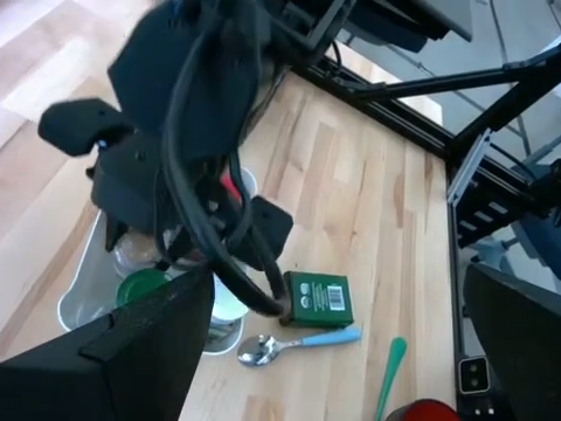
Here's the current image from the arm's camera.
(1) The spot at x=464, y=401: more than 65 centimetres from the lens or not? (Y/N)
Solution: N
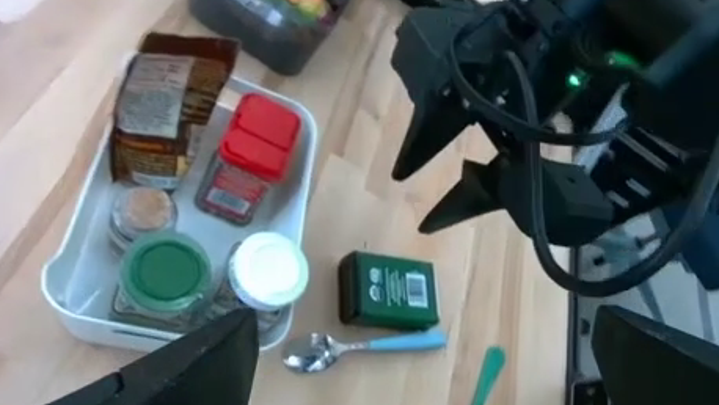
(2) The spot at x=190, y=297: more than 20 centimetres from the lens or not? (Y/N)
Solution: Y
